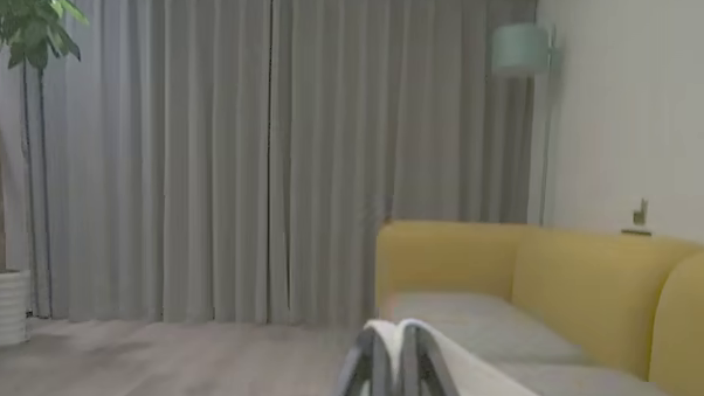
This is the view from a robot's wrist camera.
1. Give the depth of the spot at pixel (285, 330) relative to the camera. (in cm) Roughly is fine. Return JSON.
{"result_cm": 320}
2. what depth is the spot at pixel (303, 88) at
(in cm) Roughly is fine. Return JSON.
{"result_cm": 347}
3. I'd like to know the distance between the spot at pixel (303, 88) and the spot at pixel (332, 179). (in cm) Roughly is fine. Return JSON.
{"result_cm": 54}
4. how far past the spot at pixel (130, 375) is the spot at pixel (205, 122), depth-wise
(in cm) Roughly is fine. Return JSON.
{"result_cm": 112}
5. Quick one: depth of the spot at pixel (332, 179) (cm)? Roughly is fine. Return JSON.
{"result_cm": 345}
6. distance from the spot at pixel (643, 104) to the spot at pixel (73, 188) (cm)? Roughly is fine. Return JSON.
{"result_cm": 299}
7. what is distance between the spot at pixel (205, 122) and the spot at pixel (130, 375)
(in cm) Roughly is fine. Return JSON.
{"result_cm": 161}
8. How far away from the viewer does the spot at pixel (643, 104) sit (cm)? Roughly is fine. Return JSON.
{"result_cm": 211}
